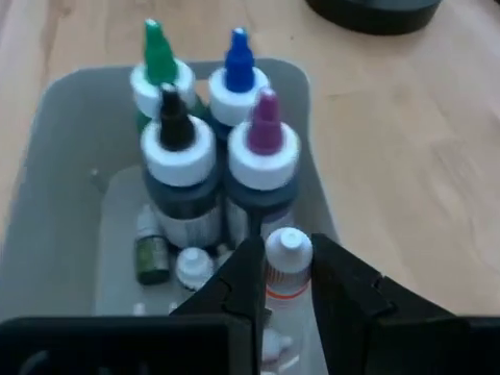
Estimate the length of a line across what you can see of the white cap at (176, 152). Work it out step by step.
Physical span ≈ 2.8 cm
Edge pixels: (145, 157), (215, 147)
Apparent span = √((215 - 145)² + (157 - 147)²) = 71 px
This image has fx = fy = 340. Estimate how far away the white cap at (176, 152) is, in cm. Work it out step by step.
Depth = focal length · physical span / apparent span = 340 · 2.8 / 71 = 13.4 cm
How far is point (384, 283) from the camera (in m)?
0.072
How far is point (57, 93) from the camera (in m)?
0.173
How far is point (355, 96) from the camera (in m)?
0.297
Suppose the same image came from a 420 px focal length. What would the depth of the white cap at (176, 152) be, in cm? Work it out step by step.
Depth = focal length · physical span / apparent span = 420 · 2.8 / 71 = 16.6 cm
